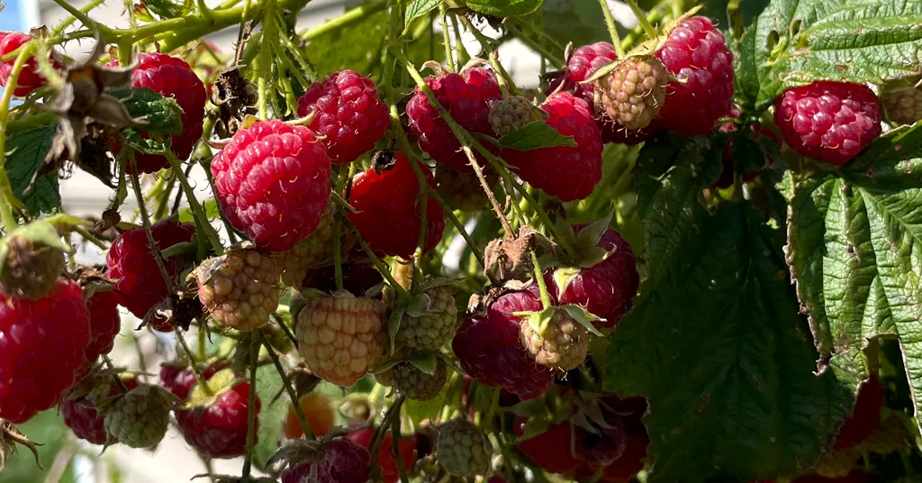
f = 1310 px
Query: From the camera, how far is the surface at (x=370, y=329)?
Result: Maybe 24.7 cm.
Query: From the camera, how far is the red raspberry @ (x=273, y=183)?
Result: Maybe 23.1 cm.
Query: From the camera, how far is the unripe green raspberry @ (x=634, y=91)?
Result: Maybe 25.8 cm.
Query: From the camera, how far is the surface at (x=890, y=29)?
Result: Maybe 28.5 cm.
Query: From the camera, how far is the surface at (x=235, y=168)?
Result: Maybe 23.4 cm.
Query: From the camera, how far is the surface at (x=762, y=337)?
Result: Maybe 29.3 cm.
